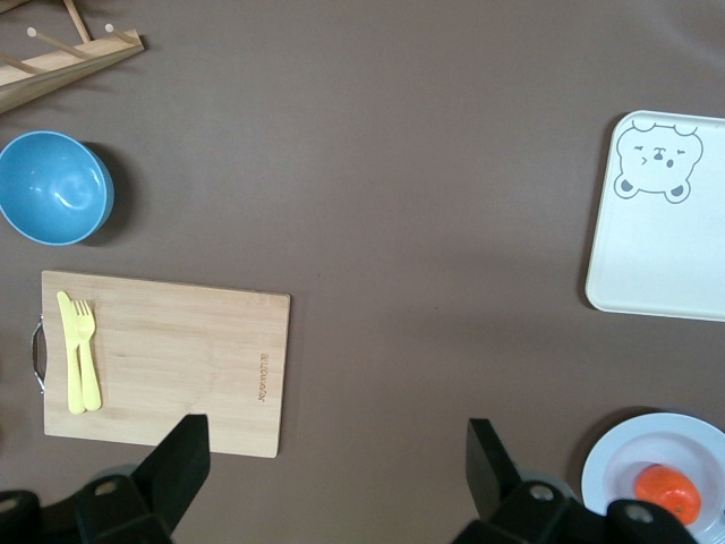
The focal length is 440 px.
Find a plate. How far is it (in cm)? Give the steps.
Pixel: (658, 255)
Opposite edges: (654, 314), (671, 114)
Size in the image = √((671 − 654)² + (314 − 114)²) = 201 px
True size ≈ 26.9 cm
Distance from the camera = focal length × true size / size in the image = 440 × 26.9 / 201 = 58.9 cm
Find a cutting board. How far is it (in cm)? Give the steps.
Pixel: (179, 350)
Opposite edges: (46, 352), (283, 376)
Size in the image = √((283 − 46)² + (376 − 352)²) = 238 px
True size ≈ 32.5 cm
Distance from the camera = focal length × true size / size in the image = 440 × 32.5 / 238 = 60.1 cm
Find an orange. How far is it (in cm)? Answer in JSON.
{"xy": [663, 486], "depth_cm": 62.1}
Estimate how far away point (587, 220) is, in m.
0.59
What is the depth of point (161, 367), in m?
0.60
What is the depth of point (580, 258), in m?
0.60
